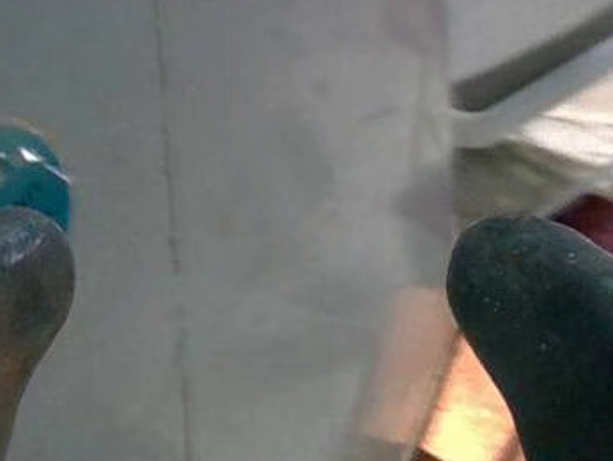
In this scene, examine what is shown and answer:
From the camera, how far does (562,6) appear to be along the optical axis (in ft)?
3.053

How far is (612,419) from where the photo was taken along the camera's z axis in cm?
7.4

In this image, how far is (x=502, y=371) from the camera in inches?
3.79

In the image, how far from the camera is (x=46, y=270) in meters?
0.091

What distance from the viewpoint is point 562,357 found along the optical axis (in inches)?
3.23

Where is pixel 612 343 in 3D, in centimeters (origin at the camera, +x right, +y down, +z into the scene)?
(2.9, 1.1, 7.4)

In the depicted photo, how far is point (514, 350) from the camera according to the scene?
92 mm

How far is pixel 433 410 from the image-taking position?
2.597 ft

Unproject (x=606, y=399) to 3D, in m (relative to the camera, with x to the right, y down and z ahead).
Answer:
(0.029, 0.016, 0.075)

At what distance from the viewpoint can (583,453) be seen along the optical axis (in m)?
0.079

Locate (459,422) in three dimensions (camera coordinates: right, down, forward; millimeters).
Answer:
(158, 201, 787)

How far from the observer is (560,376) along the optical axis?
0.083 meters
